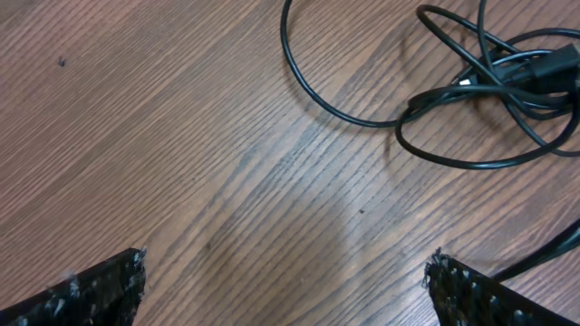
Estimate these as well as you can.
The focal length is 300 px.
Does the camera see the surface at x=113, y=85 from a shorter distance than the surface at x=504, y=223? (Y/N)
N
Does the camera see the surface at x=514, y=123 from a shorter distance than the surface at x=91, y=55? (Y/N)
Y
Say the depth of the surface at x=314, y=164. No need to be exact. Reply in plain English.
Estimated at 239 millimetres.
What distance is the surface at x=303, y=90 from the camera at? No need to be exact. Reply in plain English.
About 249 millimetres.
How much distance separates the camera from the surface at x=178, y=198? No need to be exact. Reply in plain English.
I'd say 243 millimetres.
